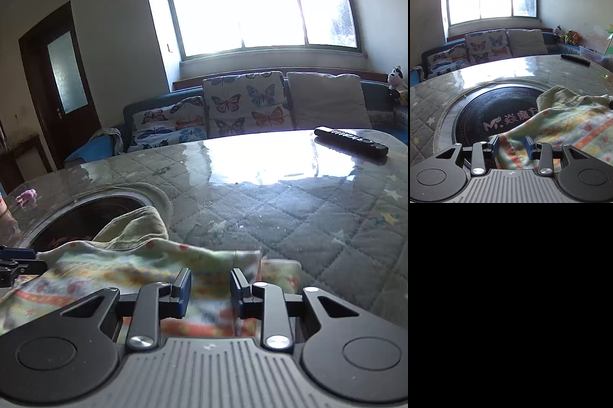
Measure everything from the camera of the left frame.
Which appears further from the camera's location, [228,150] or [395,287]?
[228,150]

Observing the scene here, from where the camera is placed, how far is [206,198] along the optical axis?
0.314 m

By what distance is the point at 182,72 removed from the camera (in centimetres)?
222.3

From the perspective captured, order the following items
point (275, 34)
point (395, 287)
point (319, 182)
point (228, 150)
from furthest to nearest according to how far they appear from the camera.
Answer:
point (275, 34) > point (228, 150) > point (319, 182) > point (395, 287)

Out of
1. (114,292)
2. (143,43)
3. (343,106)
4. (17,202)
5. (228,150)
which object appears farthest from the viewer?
(143,43)

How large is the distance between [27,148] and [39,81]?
0.848 meters

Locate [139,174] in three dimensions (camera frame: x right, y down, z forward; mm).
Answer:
(-126, -59, 444)

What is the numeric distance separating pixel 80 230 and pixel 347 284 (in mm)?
348

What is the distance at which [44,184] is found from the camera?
58.6 cm

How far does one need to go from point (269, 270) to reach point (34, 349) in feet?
0.532

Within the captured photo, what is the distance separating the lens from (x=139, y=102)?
1.812 metres

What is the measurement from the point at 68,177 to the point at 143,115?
137.3 centimetres

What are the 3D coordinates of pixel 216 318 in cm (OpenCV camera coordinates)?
(0.8, 7.7, 14.4)

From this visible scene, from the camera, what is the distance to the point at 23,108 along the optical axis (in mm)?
2011

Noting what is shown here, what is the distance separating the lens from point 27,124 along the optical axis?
211.9 centimetres

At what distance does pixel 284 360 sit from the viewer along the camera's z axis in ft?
0.147

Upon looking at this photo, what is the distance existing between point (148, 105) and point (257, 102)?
2.919ft

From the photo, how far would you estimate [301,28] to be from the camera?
184.8 cm

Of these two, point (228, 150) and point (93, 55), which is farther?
point (93, 55)

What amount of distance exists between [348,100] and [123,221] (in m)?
1.749

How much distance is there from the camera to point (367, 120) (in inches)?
52.20

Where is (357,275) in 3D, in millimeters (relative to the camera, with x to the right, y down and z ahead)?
(129, 58, 160)

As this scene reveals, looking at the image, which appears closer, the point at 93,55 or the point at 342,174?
the point at 342,174
